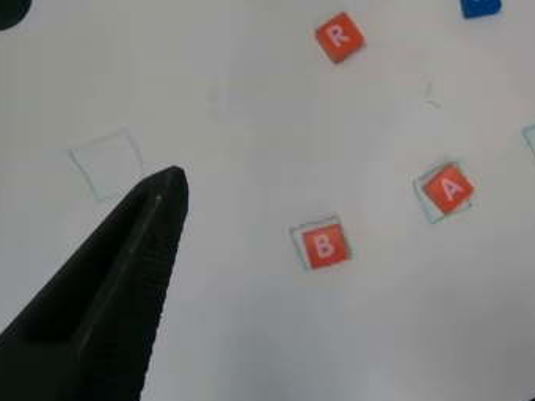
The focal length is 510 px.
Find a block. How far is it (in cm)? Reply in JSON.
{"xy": [338, 35], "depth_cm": 42.0}
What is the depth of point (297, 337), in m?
0.411
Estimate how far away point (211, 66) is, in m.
0.427
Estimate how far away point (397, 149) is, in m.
0.431
